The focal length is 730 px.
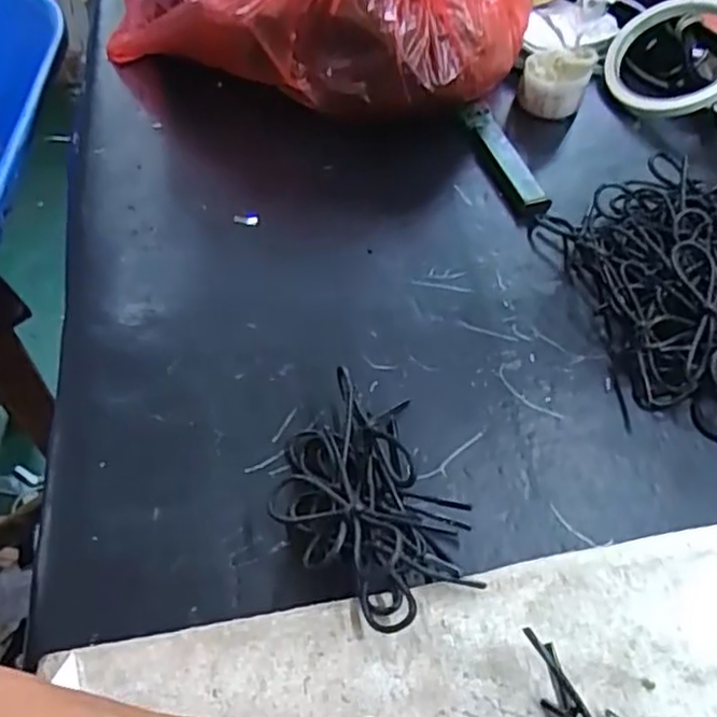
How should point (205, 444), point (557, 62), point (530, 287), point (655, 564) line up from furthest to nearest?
point (557, 62) > point (530, 287) > point (205, 444) > point (655, 564)

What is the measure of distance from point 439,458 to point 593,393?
9.1 cm

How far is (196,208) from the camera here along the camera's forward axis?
0.425 meters

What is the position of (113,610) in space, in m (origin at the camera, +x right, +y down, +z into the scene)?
(-0.102, 0.105, 0.298)

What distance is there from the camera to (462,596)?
0.279 metres

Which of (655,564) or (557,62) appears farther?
(557,62)

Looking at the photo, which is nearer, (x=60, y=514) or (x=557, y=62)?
(x=60, y=514)

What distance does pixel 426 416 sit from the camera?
358mm

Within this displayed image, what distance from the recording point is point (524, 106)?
0.490 m

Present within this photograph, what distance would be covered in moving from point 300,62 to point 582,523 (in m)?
0.308

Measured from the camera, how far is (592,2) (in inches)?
20.89

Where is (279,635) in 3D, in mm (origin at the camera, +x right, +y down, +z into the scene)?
(-29, 102, 266)

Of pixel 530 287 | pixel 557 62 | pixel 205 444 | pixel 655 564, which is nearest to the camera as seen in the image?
pixel 655 564

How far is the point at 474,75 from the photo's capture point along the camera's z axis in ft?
1.419

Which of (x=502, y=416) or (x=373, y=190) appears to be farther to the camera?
(x=373, y=190)

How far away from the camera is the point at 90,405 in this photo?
344 millimetres

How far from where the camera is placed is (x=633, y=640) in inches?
10.85

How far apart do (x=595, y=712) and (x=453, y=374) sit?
0.165 meters

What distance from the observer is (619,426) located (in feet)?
1.196

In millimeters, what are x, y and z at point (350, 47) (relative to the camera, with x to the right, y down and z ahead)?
(-5, -180, 424)

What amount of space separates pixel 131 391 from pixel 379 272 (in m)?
0.149

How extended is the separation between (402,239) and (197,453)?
17.6cm

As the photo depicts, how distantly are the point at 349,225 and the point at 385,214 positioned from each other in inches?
0.94
